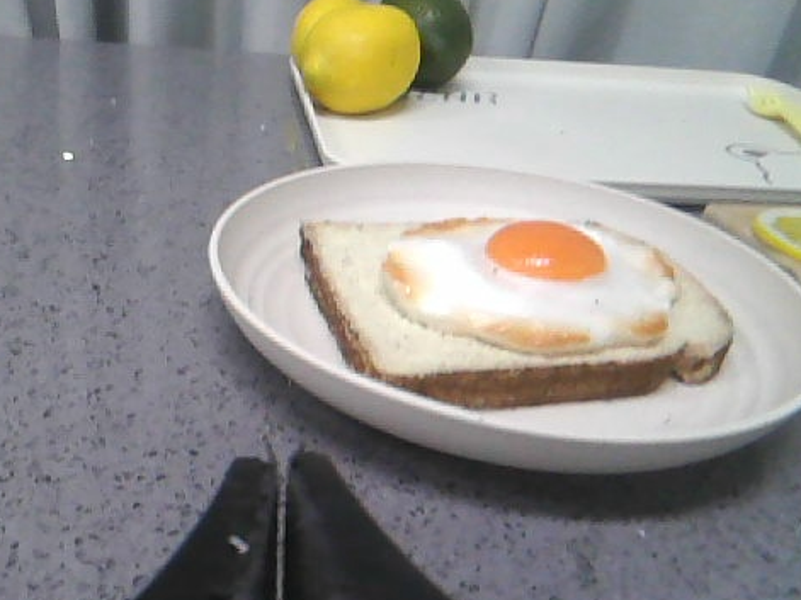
the dimpled yellow lemon at (x=363, y=51) measured width:
2.9 in
the tray at (x=660, y=133) depth from viewpoint:
21.1 in
